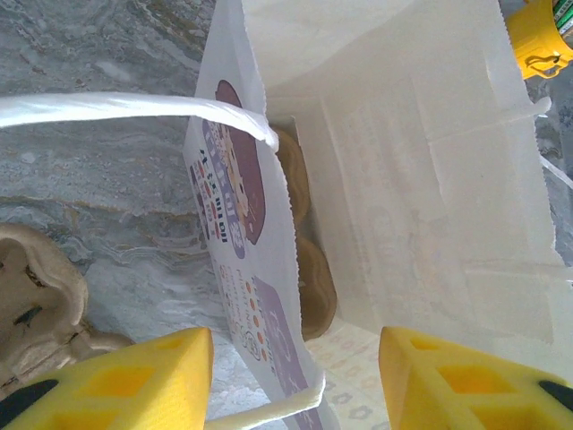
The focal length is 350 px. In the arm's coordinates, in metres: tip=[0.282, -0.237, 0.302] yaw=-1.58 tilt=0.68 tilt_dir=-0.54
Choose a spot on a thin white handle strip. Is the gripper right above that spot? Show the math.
Thin white handle strip: pixel (293, 403)
Going straight down, the gripper lands at: (188, 284)
Offset right in the image ≈ 0.005 m
Offset up in the image ≈ -0.019 m
Image right, in the arm's axes = (cos(yaw), sin(yaw)) = (cos(-1.58), sin(-1.58)) = (-0.009, -1.000)
Image up, in the arm's axes = (-sin(yaw), cos(yaw)) = (1.000, -0.009)
Move = offset right · image right + offset up · image up = 0.005 · (-0.009, -1.000) + (-0.019) · (1.000, -0.009) = (-0.019, -0.005) m
New position = tip + move = (0.282, -0.237) + (-0.019, -0.005) = (0.263, -0.242) m
Length of the move = √((-0.019)² + (-0.005)²) = 0.01965 m
Lined up (within 0.02 m)? 0.01965 < 0.02, so yes
